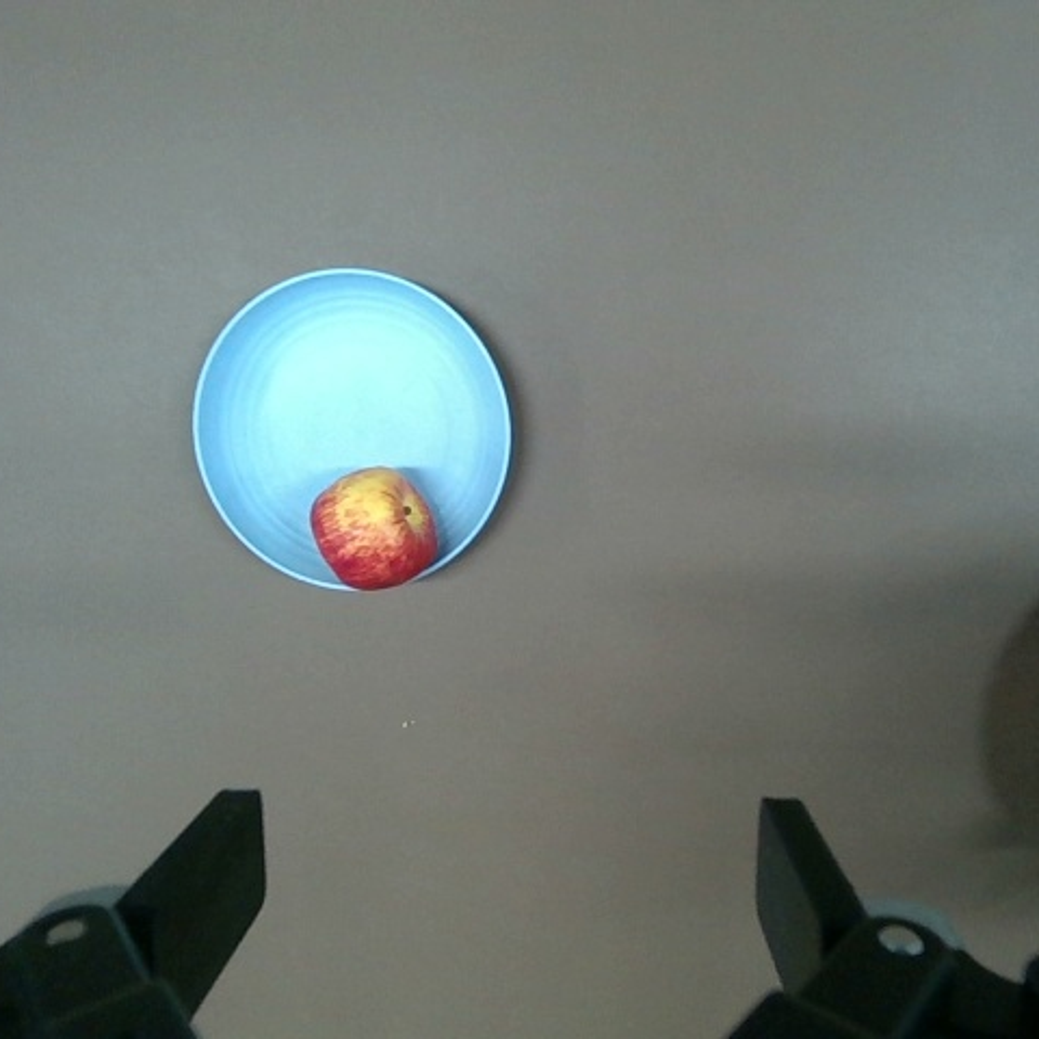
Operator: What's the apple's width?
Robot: 2.6 in
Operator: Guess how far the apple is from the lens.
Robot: 19.0 in
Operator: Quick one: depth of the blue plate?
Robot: 21.0 in
